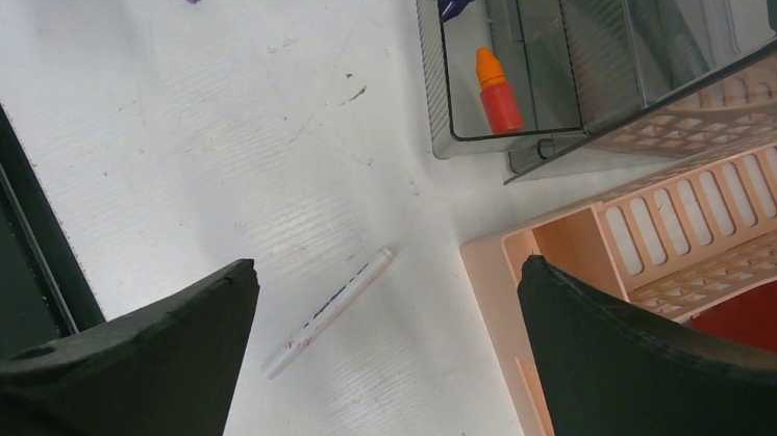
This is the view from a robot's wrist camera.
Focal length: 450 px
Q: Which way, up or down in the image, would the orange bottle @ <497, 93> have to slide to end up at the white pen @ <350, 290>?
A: down
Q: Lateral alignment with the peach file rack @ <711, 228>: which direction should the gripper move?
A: right
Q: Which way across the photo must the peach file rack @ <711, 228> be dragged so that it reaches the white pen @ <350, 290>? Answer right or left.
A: left
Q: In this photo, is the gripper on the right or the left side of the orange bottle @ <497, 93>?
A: left
